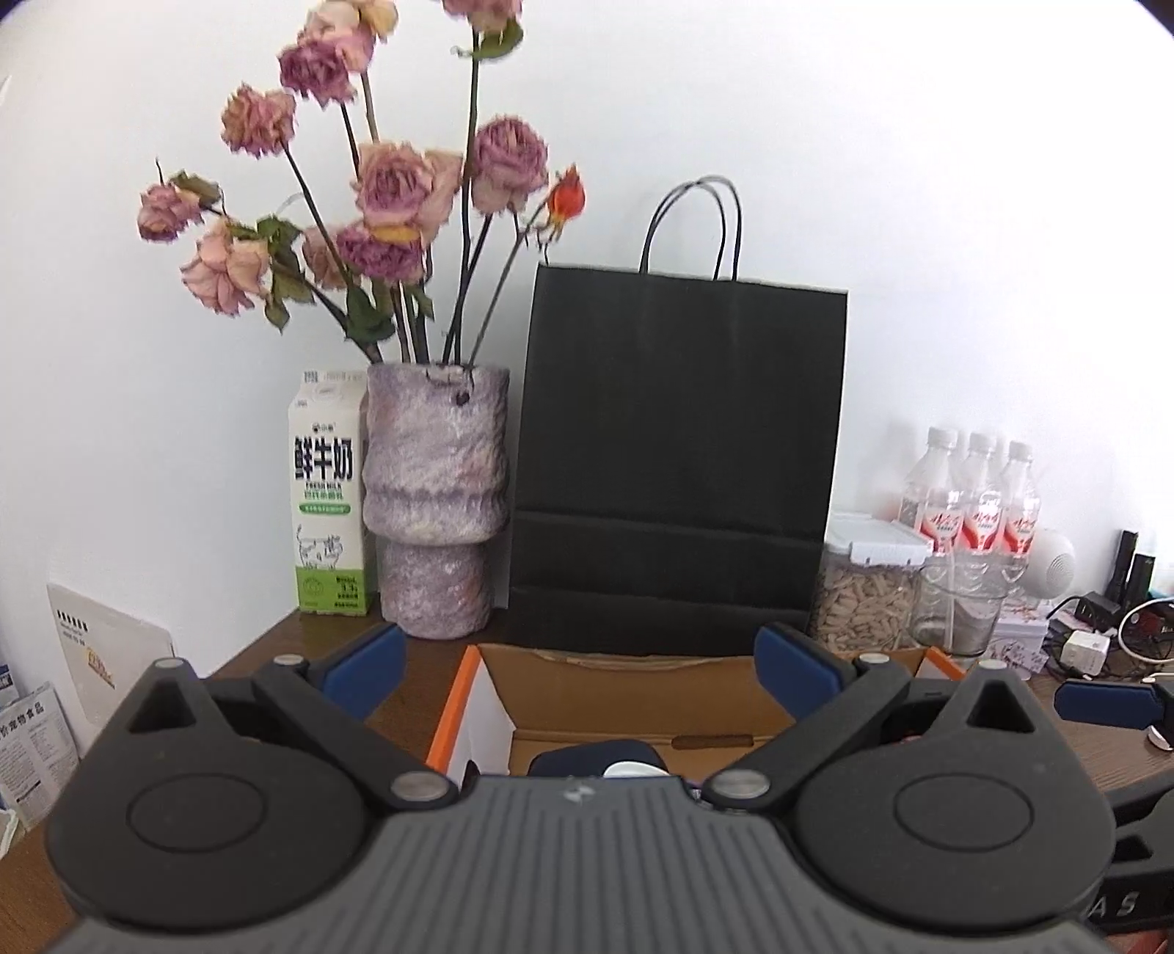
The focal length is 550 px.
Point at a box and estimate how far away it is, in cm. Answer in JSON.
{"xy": [470, 690], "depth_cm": 28.8}
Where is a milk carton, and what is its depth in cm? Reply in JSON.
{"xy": [327, 500], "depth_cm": 47.2}
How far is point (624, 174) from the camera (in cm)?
48.2
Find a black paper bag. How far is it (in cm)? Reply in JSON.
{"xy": [676, 456], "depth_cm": 42.4}
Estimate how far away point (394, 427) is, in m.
0.423
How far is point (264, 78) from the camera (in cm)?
47.7
